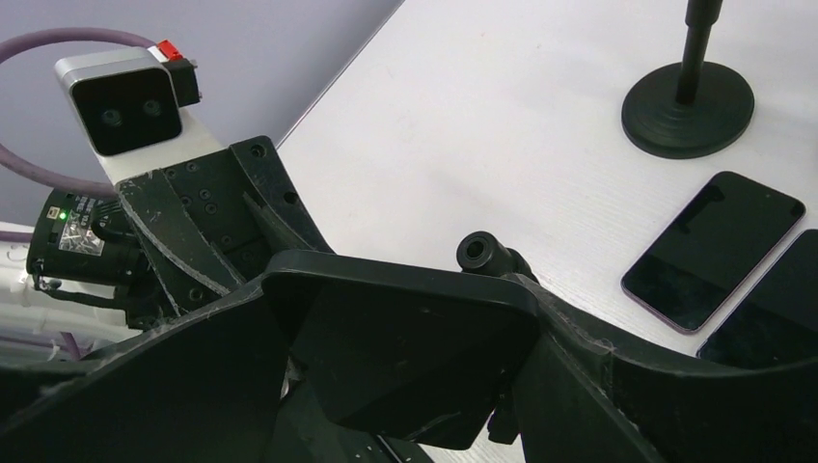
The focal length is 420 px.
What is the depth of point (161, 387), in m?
0.065
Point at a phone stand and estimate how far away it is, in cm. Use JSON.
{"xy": [689, 103], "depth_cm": 40.5}
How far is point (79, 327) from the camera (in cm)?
35.8
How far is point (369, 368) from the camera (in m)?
0.115
